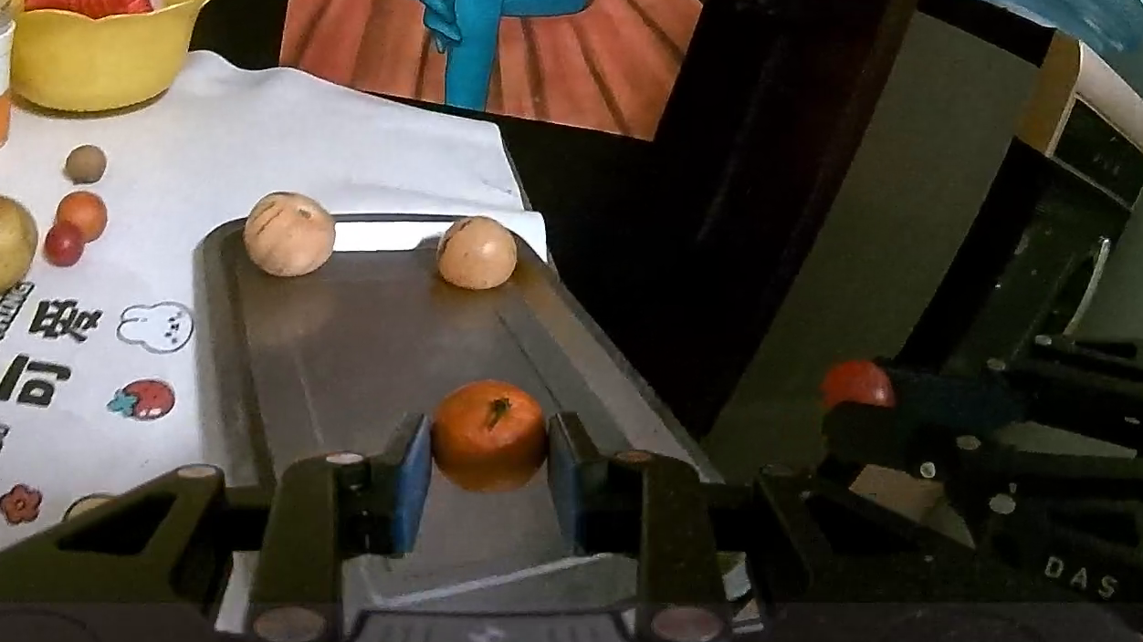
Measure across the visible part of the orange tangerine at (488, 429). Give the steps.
Actual size ≈ 2.4 cm
Edge pixels: (488, 379), (488, 491)
Size in pixels = 491 − 379 = 112 px
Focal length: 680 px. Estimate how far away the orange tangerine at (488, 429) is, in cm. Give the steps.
Depth = focal length × actual size ÷ size in pixels = 680 × 2.4 ÷ 112 = 14.6 cm
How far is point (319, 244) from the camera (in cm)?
36.4
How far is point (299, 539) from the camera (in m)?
0.08
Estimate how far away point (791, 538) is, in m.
0.07
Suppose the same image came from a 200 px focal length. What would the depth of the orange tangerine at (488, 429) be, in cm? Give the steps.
Depth = focal length × actual size ÷ size in pixels = 200 × 2.4 ÷ 112 = 4.3 cm
